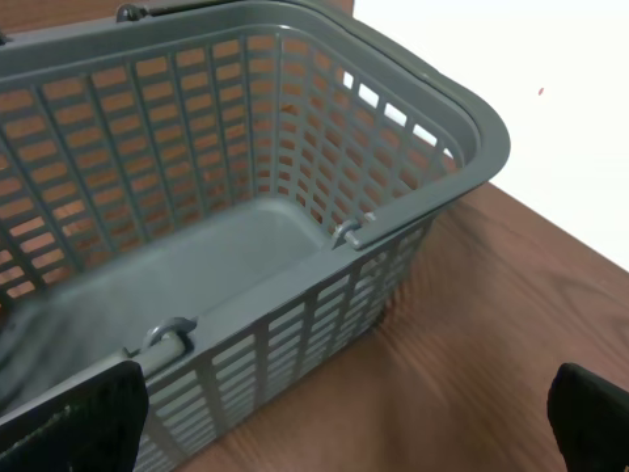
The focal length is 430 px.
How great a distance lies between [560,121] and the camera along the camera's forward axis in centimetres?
55.4

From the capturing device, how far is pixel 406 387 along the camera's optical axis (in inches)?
17.46

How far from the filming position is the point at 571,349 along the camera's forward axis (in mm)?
486

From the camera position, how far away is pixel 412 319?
497mm

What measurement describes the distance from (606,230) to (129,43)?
2.050 feet

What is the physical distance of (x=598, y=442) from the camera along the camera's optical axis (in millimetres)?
76

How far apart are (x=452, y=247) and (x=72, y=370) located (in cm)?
46.3

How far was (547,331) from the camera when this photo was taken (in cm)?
50.0

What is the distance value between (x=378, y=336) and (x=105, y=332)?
0.933 ft

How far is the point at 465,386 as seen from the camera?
449 mm

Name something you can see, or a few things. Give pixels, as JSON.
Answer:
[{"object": "grey mesh basket", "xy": [473, 119]}]

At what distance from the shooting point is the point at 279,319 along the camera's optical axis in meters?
0.248

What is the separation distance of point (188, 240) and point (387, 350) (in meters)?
0.266

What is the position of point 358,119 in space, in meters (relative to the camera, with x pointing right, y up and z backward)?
(0.041, 0.108, -0.394)

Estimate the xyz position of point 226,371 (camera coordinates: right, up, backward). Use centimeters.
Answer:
(-5.2, -8.0, -25.5)

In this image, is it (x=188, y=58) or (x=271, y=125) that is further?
(x=271, y=125)

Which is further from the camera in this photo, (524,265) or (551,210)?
(551,210)

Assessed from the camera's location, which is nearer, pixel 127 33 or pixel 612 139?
pixel 127 33
